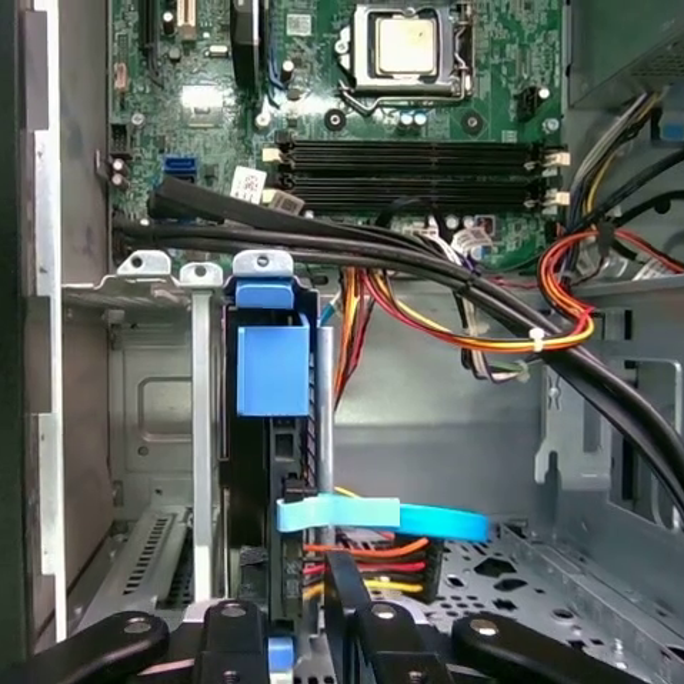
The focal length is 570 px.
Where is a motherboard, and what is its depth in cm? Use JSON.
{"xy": [327, 107], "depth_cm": 30.3}
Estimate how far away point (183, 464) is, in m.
0.318
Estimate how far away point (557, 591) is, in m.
0.250
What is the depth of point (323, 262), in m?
0.236
